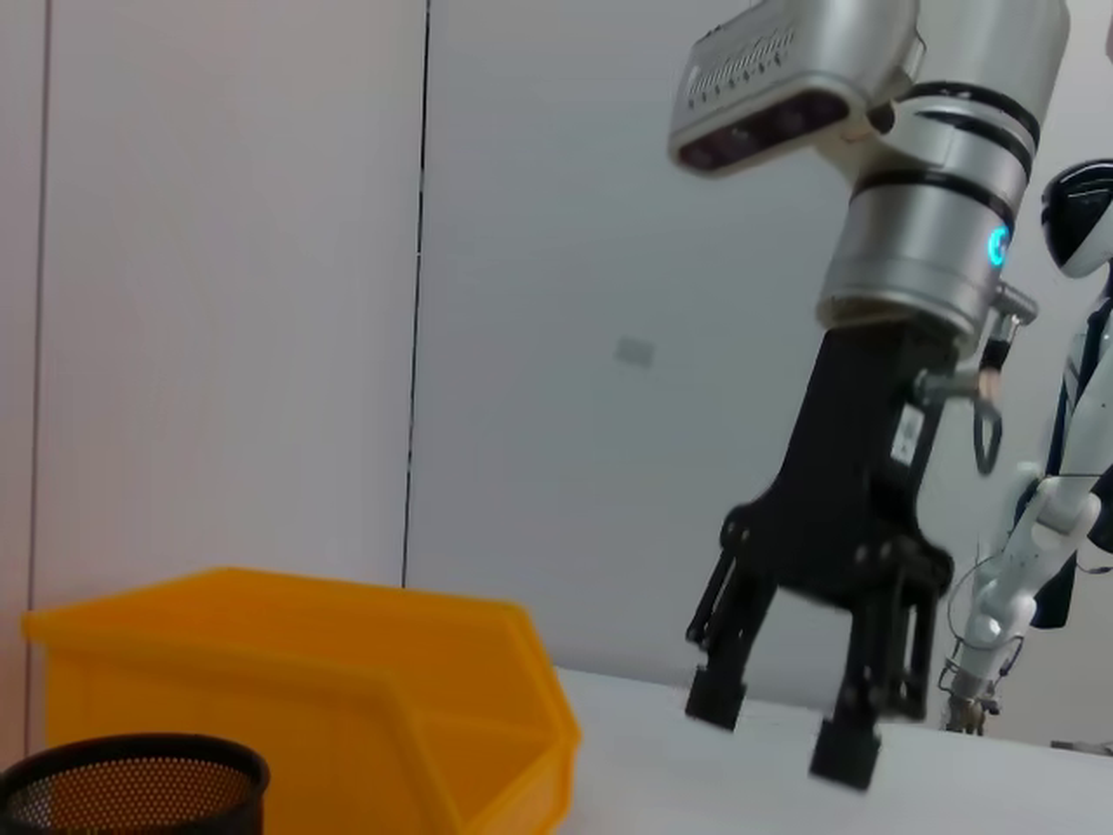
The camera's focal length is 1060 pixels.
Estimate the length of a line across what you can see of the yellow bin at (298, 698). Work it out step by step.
Actual span ≈ 23.4 cm
Edge pixels: (44, 701), (567, 701)
Span in pixels = 567 - 44 = 523 px
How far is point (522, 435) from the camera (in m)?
0.88
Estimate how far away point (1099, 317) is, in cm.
185.0
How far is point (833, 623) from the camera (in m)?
0.79
